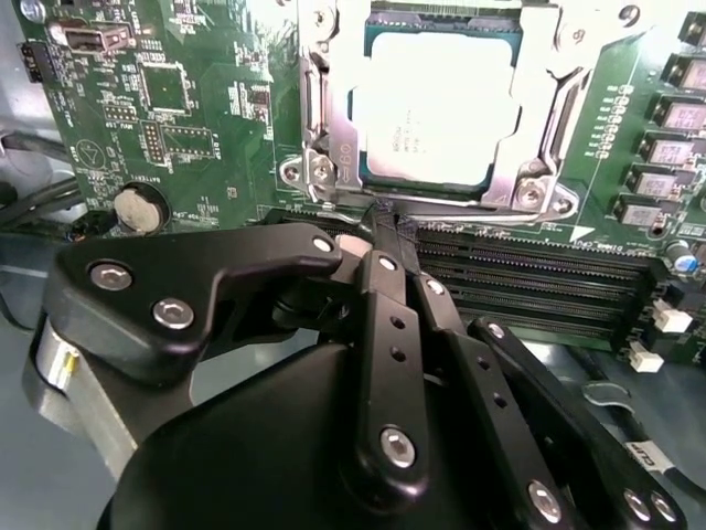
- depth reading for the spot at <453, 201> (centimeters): 15
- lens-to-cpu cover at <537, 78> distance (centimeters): 12
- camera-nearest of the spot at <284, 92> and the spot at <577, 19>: spot at <577, 19>
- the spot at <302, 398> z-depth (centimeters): 7
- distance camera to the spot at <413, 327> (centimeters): 9
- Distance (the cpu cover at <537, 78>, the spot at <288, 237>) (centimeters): 8
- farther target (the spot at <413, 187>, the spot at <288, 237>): spot at <413, 187>
